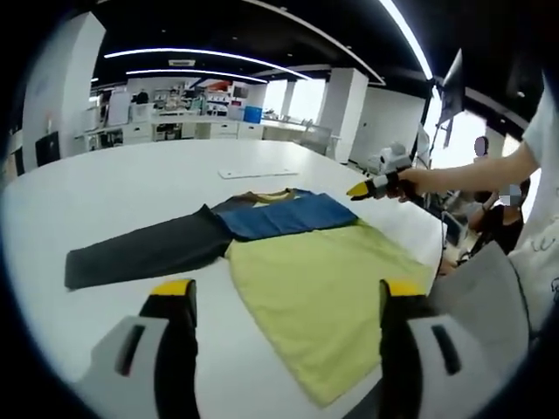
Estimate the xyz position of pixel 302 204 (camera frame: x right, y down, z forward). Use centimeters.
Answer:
(4.0, -0.1, 45.9)

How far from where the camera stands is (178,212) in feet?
1.097

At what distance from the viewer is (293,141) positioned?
318.8 centimetres

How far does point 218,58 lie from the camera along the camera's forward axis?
3.972m

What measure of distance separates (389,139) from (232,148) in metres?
4.712

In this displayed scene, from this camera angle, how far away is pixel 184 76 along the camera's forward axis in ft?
14.733

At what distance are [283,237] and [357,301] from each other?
0.173 meters

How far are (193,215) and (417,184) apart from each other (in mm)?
510

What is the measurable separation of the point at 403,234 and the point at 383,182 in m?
0.188

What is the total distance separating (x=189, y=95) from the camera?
4890 mm

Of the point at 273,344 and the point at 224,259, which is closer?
the point at 273,344

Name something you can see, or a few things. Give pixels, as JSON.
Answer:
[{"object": "white round table", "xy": [113, 188]}]

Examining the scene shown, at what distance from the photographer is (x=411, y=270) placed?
1.005 ft

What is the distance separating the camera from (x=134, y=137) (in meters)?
1.523

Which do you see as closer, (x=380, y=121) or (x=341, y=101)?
(x=341, y=101)

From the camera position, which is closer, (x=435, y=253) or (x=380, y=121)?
(x=435, y=253)

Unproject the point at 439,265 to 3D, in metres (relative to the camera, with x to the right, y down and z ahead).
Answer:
(0.396, 0.157, 0.333)

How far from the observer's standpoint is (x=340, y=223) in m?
0.417
